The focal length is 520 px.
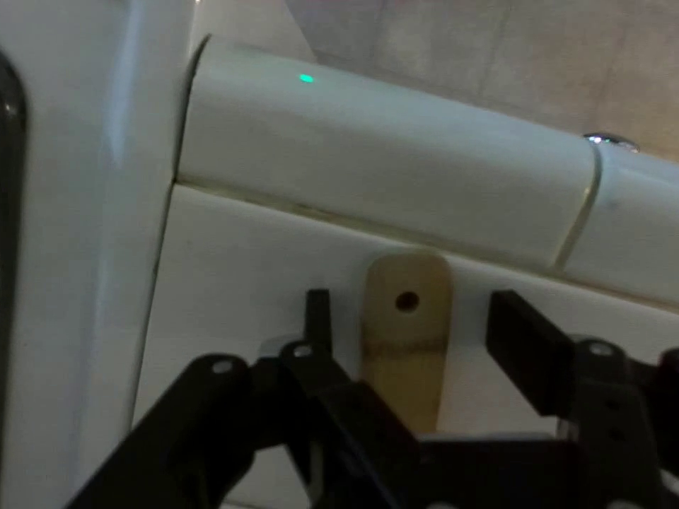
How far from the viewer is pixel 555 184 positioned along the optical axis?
0.16m

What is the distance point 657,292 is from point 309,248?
0.369 ft

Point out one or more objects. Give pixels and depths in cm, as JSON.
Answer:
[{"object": "spoon", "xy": [406, 385], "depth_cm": 17.0}]

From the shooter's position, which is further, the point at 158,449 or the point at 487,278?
the point at 487,278

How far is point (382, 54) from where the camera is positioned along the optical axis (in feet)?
3.52

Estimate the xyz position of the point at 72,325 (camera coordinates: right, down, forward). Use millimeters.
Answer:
(-92, 24, 175)

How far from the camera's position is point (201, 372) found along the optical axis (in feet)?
0.37

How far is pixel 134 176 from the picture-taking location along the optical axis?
15.7cm

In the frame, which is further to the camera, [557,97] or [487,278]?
[557,97]

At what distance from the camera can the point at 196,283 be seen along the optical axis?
6.63 inches

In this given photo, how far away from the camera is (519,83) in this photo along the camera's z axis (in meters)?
1.08

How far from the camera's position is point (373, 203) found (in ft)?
0.53

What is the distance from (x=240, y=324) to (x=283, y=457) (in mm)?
55

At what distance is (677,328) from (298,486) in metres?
0.14

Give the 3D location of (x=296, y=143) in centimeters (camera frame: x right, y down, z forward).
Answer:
(-1.3, -3.3, 15.5)

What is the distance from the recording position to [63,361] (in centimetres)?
18.0

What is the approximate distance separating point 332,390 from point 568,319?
105 mm

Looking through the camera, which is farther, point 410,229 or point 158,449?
point 410,229
